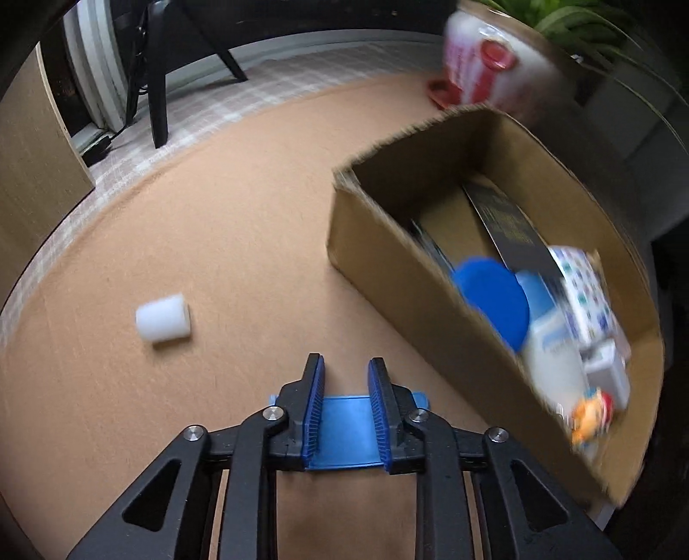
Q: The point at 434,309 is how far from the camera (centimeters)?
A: 9.5 cm.
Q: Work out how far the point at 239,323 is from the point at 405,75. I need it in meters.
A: 0.380 m.
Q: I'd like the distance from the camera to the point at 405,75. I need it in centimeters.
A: 27.5 cm.
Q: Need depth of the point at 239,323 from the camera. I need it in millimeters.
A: 128 mm.
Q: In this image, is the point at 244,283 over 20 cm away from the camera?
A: No.
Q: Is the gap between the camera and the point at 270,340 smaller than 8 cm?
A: No.
